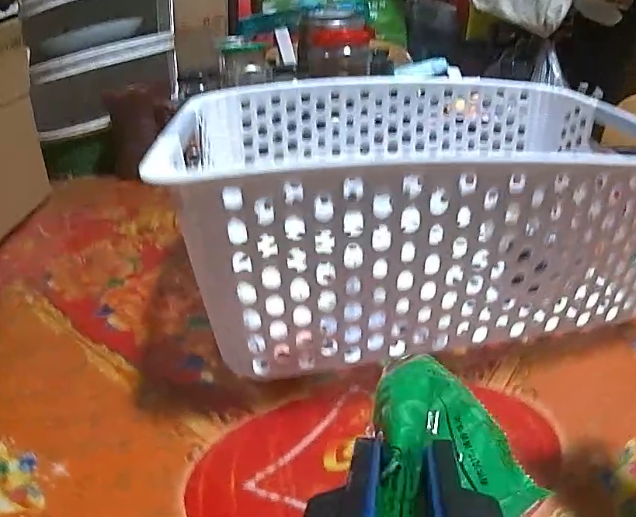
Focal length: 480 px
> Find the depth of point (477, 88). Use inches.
The depth is 14.4 inches.
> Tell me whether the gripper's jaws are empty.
No, they hold something.
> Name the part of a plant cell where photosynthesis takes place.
The chloroplast
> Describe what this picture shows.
A gripper holds a shiny green packet in front of a white plastic basket on a red and orange patterned surface, with jars and other household items behind.
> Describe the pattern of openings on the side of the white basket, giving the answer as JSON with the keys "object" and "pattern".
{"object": "white basket", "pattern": "rows of small rounded holes"}
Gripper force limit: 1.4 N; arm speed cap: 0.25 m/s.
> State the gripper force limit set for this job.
The gripper force limit is 1.4 N.
